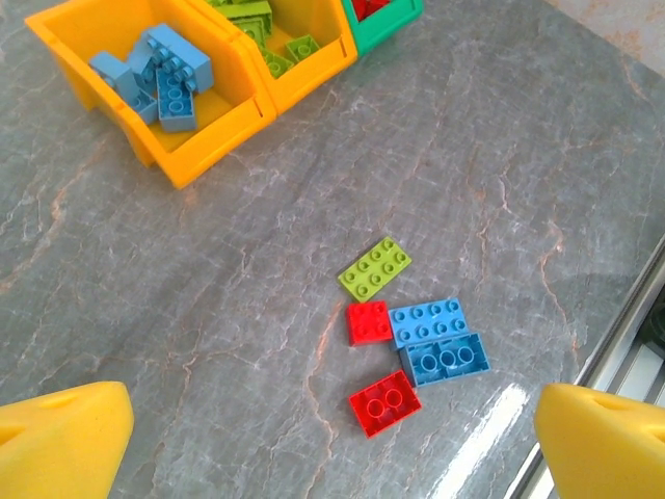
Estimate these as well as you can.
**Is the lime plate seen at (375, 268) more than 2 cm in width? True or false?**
true

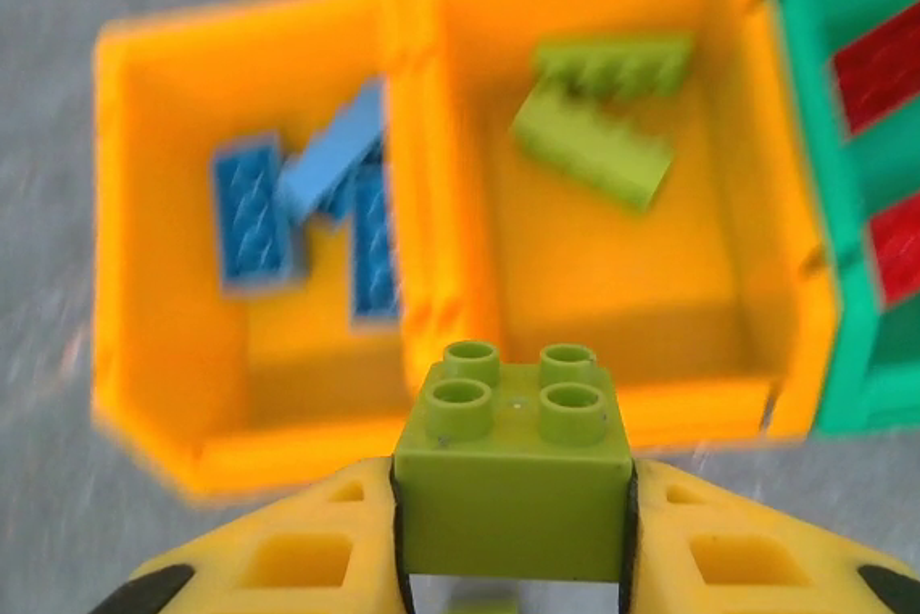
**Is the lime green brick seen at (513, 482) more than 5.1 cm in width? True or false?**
false

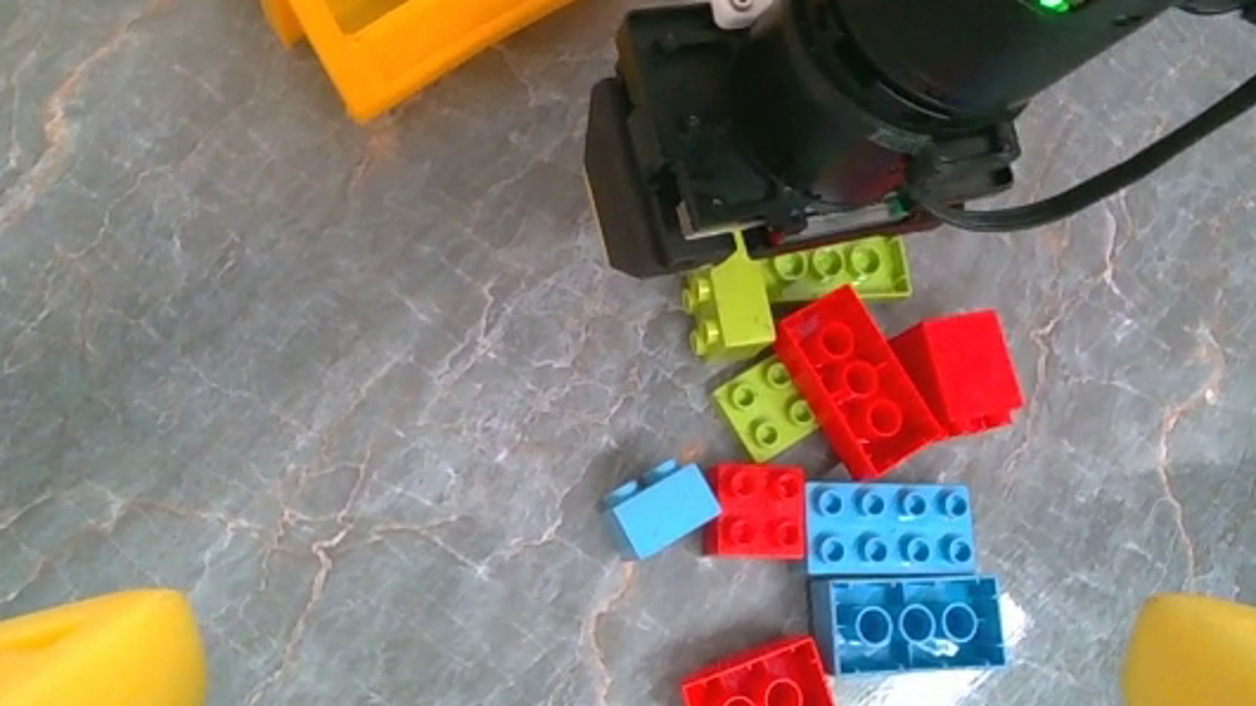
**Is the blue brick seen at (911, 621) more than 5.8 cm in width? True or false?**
false

